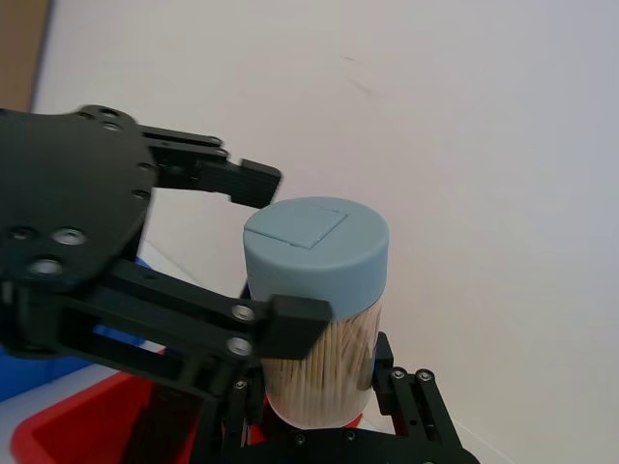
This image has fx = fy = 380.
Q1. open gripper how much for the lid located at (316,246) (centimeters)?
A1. 4.4 cm

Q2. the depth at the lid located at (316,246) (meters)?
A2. 0.112 m

